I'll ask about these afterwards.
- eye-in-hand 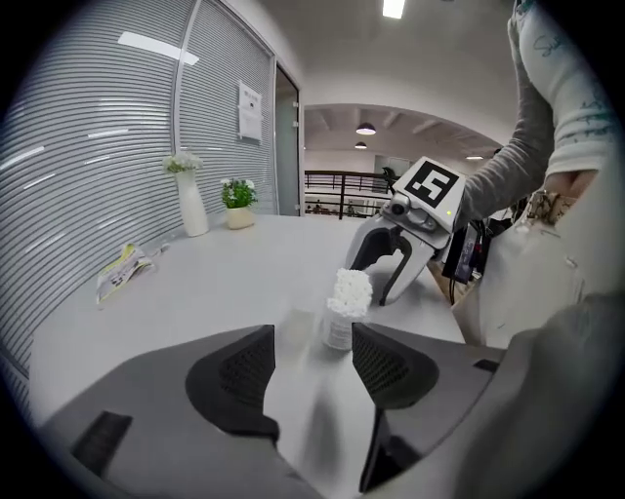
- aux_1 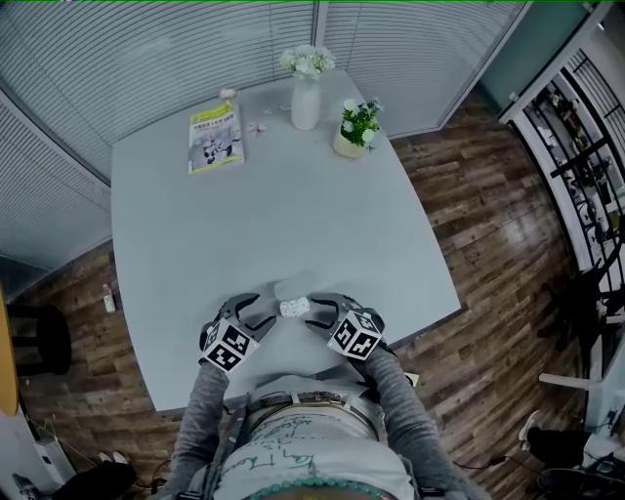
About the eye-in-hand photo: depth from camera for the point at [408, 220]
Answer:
Close to 6.9 inches.
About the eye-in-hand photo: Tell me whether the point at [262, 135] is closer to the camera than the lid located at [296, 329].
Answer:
No
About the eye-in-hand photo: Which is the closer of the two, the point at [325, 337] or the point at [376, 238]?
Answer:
The point at [325, 337] is nearer.
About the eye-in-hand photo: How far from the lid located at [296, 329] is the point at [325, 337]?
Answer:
Approximately 1.8 inches.
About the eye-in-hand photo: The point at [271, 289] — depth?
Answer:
9.9 inches, roughly.
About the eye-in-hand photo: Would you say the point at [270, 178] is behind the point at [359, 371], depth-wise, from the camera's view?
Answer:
Yes
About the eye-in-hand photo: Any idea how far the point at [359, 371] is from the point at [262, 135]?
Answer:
About 68.8 inches apart.
